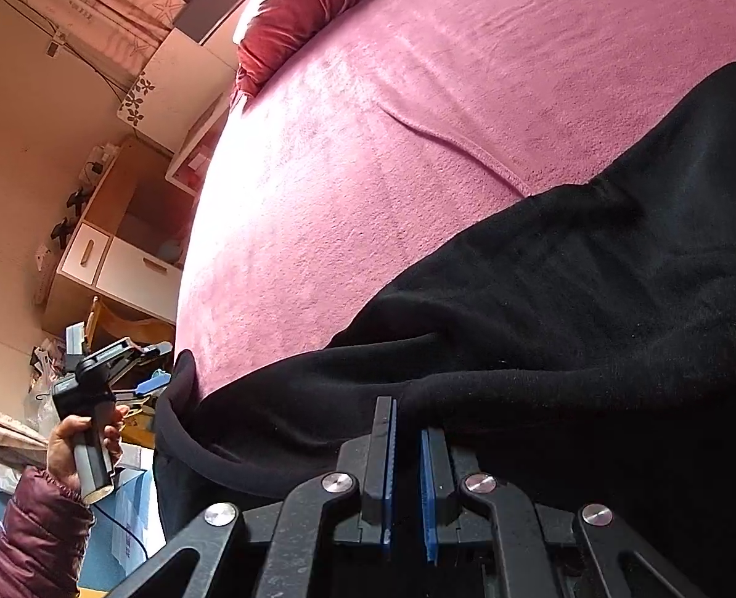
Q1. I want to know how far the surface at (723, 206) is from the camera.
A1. 11.1cm.

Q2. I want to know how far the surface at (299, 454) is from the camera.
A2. 21.3cm.

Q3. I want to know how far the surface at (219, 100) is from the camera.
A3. 144.2cm.

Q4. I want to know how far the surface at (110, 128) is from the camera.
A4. 155.4cm.

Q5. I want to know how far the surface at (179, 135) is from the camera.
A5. 160.9cm.

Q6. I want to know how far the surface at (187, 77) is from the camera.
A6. 137.8cm.

